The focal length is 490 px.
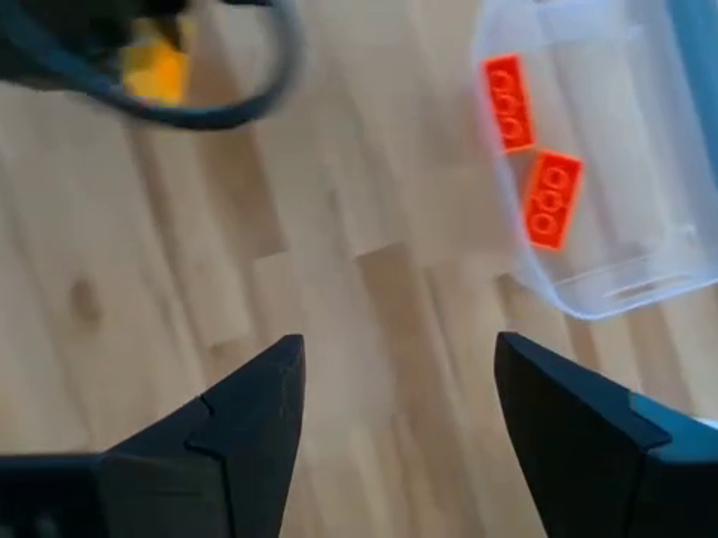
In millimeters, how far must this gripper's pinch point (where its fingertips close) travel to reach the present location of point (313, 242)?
253

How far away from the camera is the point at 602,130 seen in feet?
1.188

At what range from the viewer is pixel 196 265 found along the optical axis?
1.156 feet

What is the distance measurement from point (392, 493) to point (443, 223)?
0.672 ft

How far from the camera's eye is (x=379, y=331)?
1.175ft

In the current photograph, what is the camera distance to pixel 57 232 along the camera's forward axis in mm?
348

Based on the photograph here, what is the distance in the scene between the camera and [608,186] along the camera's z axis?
36.3 centimetres

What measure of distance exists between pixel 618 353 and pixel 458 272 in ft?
0.450

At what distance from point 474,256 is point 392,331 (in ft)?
0.270

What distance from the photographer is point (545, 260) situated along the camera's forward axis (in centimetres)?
36.3

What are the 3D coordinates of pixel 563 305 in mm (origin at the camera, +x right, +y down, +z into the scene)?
(153, 28, 364)

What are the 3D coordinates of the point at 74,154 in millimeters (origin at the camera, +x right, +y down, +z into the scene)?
(-206, -83, 348)

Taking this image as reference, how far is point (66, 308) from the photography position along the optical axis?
1.143 ft

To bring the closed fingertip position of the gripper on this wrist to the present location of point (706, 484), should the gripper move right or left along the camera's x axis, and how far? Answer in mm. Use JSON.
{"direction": "right", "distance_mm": 25}

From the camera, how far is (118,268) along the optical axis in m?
0.350

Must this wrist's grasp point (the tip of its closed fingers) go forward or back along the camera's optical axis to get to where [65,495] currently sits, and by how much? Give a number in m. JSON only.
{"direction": "back", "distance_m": 0.073}

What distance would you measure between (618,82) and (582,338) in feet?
0.638

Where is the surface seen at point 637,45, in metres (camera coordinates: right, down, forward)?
(0.211, -0.169, 0.363)

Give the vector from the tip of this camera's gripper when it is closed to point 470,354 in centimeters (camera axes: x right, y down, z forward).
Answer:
(7.3, 4.6, 25.2)

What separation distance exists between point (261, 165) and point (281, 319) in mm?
113

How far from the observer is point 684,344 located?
367 mm

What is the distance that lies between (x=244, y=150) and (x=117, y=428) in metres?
0.223
